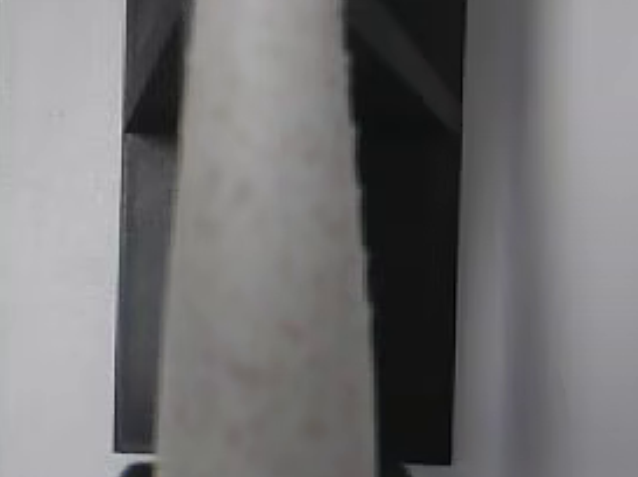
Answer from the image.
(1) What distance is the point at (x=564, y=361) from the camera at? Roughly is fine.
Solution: Roughly 26 cm.
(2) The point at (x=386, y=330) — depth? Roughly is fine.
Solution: Roughly 26 cm.
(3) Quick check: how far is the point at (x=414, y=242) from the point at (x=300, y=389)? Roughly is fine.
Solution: Roughly 18 cm.
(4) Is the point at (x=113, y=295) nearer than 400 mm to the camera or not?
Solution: Yes.
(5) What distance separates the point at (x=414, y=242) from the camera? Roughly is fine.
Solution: Roughly 26 cm.
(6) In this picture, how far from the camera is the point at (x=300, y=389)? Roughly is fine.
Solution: Roughly 8 cm.
